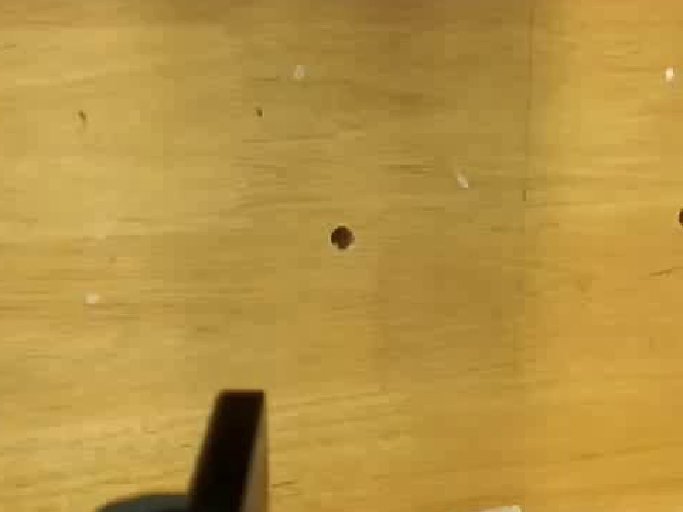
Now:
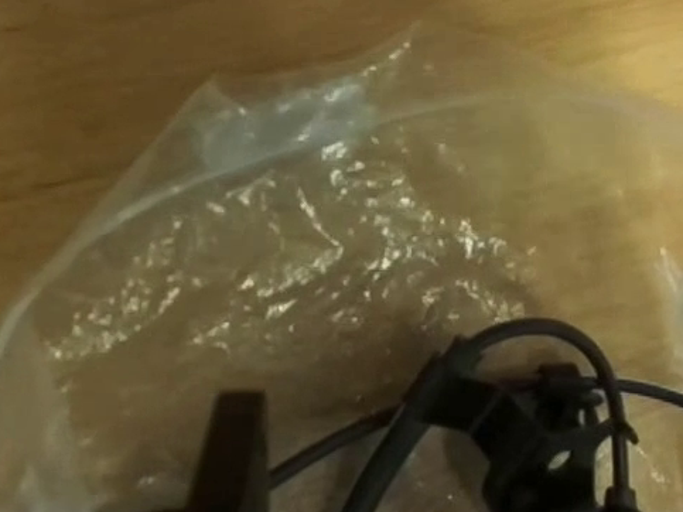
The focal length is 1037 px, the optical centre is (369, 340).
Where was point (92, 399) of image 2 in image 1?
out of view
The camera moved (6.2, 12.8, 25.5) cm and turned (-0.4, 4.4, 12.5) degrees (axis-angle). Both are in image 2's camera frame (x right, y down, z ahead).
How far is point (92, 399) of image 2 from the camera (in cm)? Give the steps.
Same point in image 1: out of view, so can't triangulate
Depth by eye ≈ 24.5 cm
